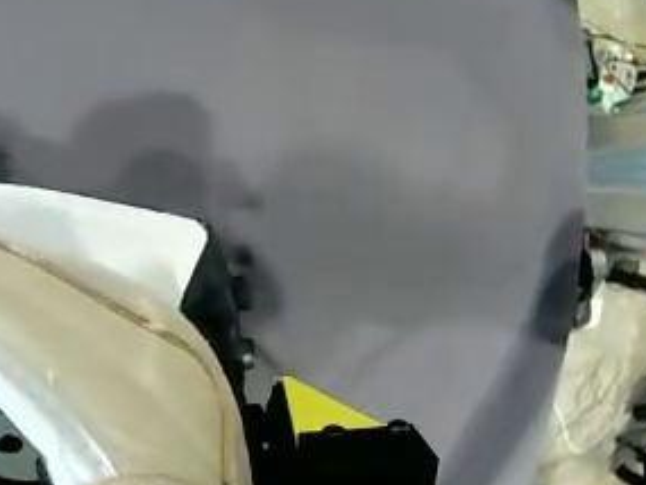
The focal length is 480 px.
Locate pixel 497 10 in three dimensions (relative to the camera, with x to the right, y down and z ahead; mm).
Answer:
(203, -247, 462)

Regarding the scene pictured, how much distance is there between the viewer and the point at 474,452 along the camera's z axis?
20.61 inches

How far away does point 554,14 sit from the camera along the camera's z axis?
0.490 metres

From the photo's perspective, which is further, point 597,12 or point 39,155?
point 597,12

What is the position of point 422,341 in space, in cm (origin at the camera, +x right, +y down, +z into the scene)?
(10.3, 10.0, 47.4)

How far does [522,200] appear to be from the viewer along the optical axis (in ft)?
1.625

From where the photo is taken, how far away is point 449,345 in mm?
486

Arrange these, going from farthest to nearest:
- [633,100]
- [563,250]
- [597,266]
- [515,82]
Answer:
[597,266] → [633,100] → [563,250] → [515,82]

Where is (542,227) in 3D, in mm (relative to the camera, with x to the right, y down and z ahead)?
(254, -12, 510)

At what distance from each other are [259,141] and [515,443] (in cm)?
48.5

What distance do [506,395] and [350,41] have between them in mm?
429

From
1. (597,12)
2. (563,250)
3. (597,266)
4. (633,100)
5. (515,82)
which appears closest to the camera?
(515,82)

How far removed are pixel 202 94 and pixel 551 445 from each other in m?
1.928

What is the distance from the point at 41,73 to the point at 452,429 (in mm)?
548

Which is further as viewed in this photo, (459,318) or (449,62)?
(459,318)

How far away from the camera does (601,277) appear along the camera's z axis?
1150mm

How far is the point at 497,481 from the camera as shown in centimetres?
54.8

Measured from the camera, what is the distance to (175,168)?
0.377 m

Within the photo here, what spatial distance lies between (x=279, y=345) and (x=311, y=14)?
300 mm

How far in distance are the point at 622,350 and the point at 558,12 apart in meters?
1.770

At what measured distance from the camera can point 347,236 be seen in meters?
0.433

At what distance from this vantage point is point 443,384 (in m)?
0.490

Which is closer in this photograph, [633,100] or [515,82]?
[515,82]
